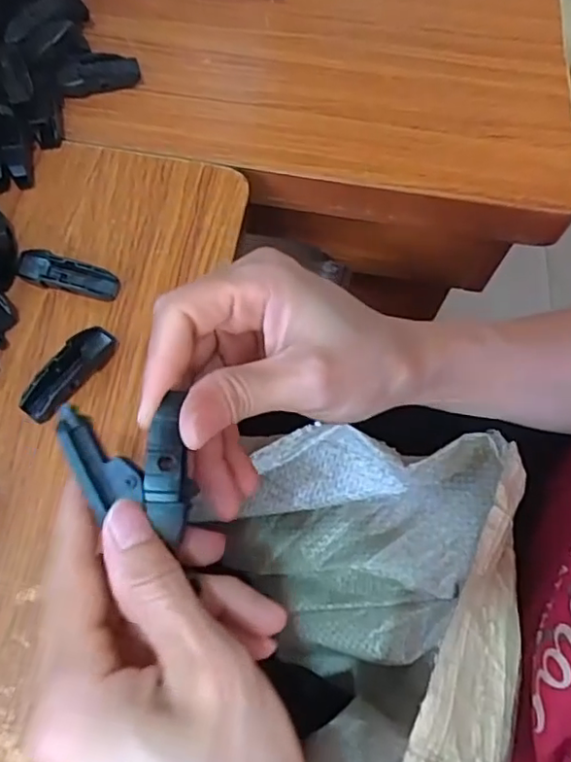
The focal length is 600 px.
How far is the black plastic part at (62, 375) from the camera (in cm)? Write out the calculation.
Edge pixels: (25, 414), (108, 331)
True size ≈ 5.7 cm
Apparent size = √((108 - 25)² + (414 - 331)²) = 117 px
Distance = focal length × true size / apparent size = 600 × 5.7 / 117 = 29.2 cm
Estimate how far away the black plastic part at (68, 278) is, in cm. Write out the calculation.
Edge pixels: (18, 260), (119, 291)
True size ≈ 5.6 cm
Apparent size = √((119 - 18)² + (291 - 260)²) = 106 px
Distance = focal length × true size / apparent size = 600 × 5.6 / 106 = 31.7 cm
